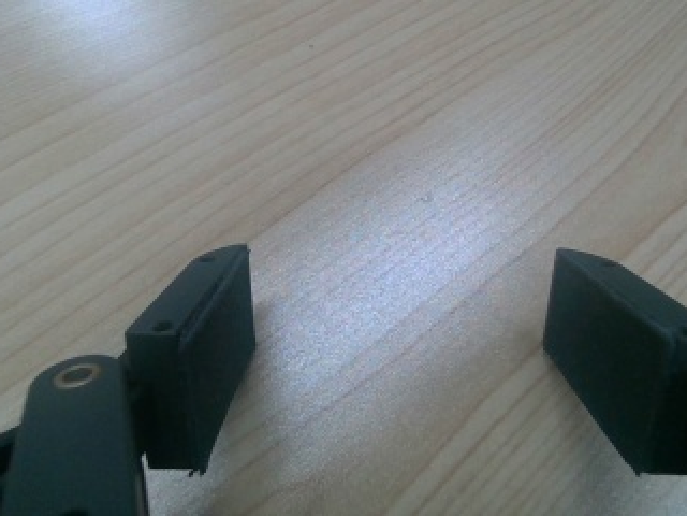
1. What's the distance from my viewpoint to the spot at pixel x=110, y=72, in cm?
15.1
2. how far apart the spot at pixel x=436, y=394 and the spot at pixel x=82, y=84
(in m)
0.141
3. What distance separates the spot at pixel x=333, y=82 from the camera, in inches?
5.8
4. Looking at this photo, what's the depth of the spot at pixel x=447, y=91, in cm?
14.3
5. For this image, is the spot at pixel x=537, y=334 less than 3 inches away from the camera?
No.
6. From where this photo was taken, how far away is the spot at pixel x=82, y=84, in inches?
5.8
